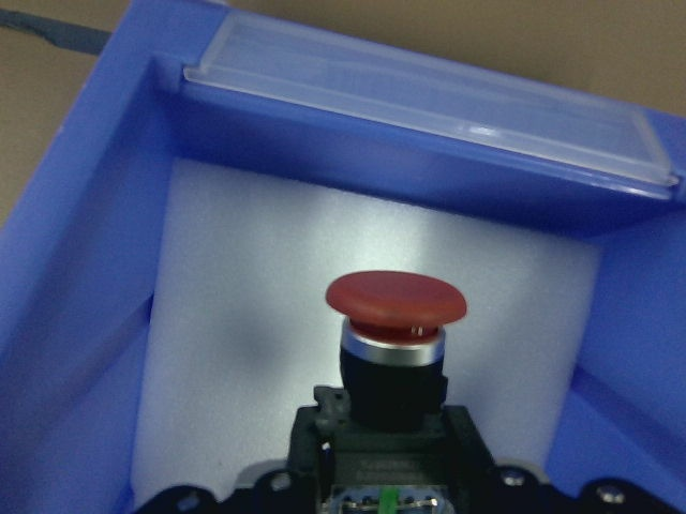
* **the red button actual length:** 39 mm.
